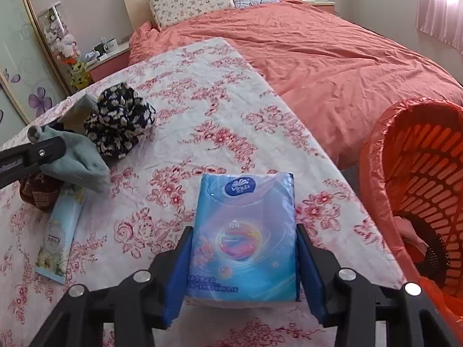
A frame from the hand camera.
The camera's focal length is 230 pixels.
Can the hand, opened 0.11 metres, get around the blue tissue pack?

Yep

Distance, the blue tissue pack seen at (243, 262) to the orange basket seen at (434, 163)?

Approx. 0.335 metres

Identify the one closer to the camera: the brown woven cloth or the orange basket.

The brown woven cloth

